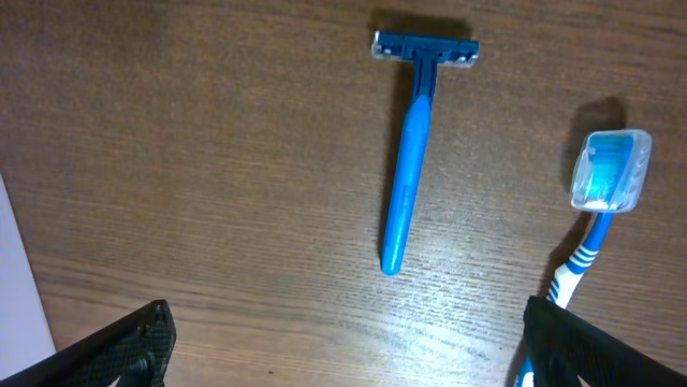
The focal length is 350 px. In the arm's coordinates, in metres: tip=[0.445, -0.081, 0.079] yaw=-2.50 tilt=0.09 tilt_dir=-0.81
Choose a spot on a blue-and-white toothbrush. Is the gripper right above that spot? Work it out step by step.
Blue-and-white toothbrush: pixel (612, 166)
Going straight down, the gripper lands at: (343, 204)
Offset right in the picture ~ 0.119 m
Offset up in the picture ~ 0.025 m
Picture right, in the arm's axes = (cos(yaw), sin(yaw)) = (cos(-2.50), sin(-2.50)) = (-0.801, -0.598)
Picture up, in the arm's axes = (-sin(yaw), cos(yaw)) = (0.598, -0.801)
Move = offset right * picture right + offset up * picture up = 0.119 * (-0.801, -0.598) + 0.025 * (0.598, -0.801) = (-0.080, -0.091) m
New position = tip + move = (0.445, -0.081) + (-0.080, -0.091) = (0.365, -0.172) m
Length of the move = sqrt((-0.080)**2 + (-0.091)**2) = 0.121 m
Lined up (within 0.02 m)? 0.121 >= 0.02, so no
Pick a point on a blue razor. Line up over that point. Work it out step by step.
Blue razor: pixel (430, 52)
Going straight down, the gripper lands at: (343, 204)
Offset right in the picture ~ 0.035 m
Offset up in the picture ~ 0.071 m
Picture right, in the arm's axes = (cos(yaw), sin(yaw)) = (cos(-2.50), sin(-2.50)) = (-0.801, -0.598)
Picture up, in the arm's axes = (-sin(yaw), cos(yaw)) = (0.598, -0.801)
Move = offset right * picture right + offset up * picture up = 0.035 * (-0.801, -0.598) + 0.071 * (0.598, -0.801) = (0.014, -0.078) m
New position = tip + move = (0.445, -0.081) + (0.014, -0.078) = (0.459, -0.159) m
Length of the move = sqrt(0.014**2 + (-0.078)**2) = 0.079 m
Already lined up (within 0.02 m)? 0.079 >= 0.02, so no
